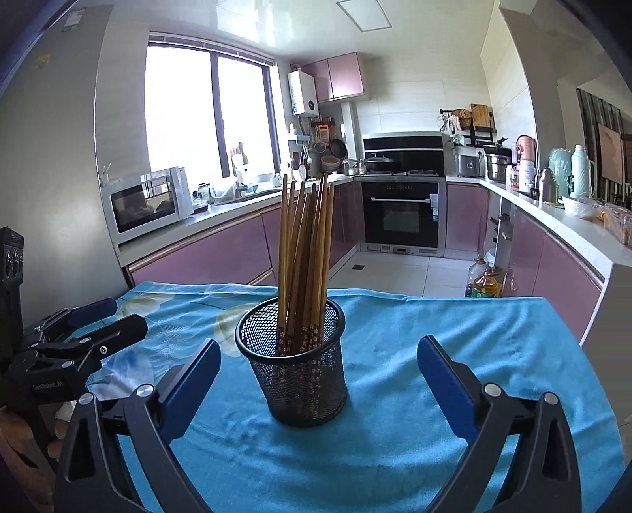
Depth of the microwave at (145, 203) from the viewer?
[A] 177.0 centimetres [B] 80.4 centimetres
[B] 80.4 centimetres
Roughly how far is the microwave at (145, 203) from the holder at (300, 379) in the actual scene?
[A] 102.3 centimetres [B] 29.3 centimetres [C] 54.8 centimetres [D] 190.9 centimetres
[A] 102.3 centimetres
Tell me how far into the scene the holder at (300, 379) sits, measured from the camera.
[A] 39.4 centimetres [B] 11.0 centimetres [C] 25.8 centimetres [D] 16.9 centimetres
[D] 16.9 centimetres
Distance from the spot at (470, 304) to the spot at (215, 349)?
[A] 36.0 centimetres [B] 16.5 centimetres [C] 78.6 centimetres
[A] 36.0 centimetres
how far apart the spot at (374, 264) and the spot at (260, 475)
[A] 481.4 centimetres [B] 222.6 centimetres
[B] 222.6 centimetres
